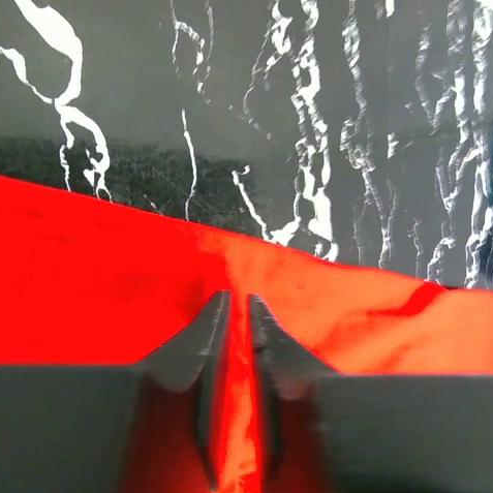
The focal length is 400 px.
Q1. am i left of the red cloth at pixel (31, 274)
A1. no

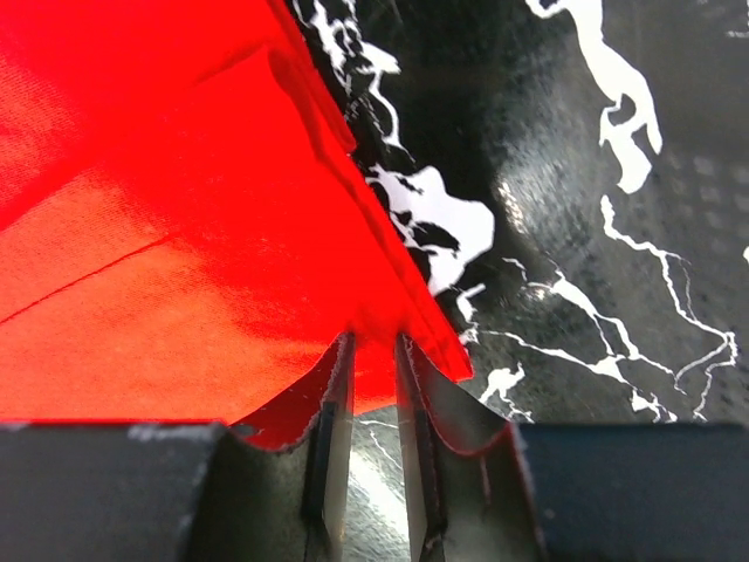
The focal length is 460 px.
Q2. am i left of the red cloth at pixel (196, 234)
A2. no

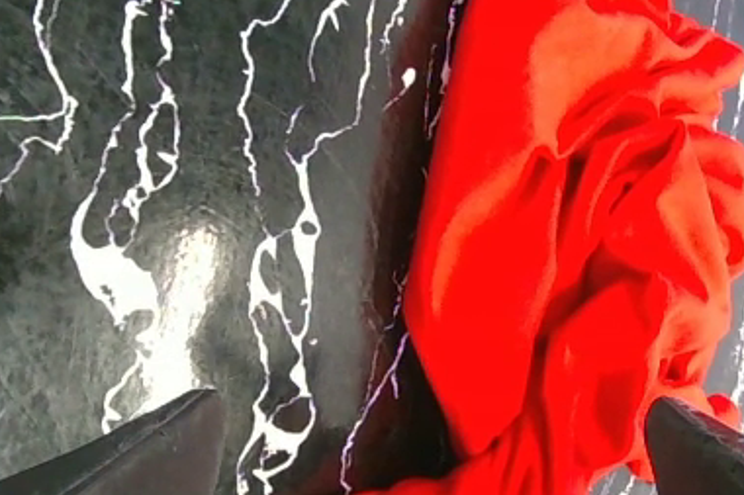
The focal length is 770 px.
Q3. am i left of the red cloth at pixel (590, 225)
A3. yes

